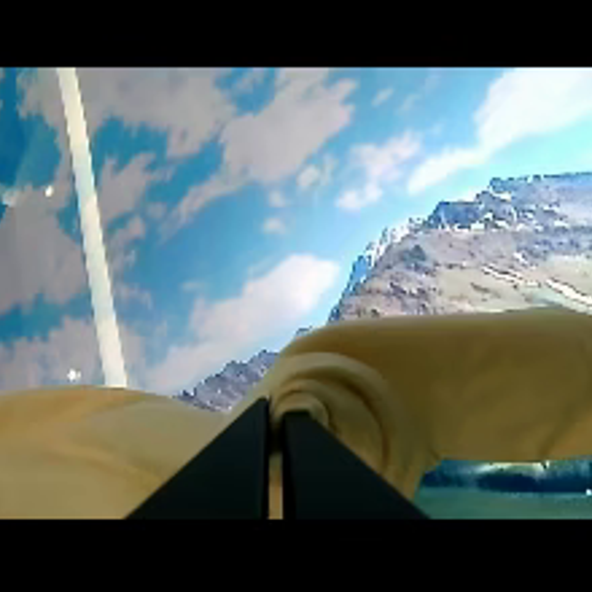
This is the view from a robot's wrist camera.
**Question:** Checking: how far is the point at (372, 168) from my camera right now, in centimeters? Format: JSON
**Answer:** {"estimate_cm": 40.2}

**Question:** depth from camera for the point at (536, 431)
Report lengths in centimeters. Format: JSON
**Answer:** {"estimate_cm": 18.1}

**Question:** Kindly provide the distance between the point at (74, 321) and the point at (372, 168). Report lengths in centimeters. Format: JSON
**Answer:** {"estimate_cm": 30.9}

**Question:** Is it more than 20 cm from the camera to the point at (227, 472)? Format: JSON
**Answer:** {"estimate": false}

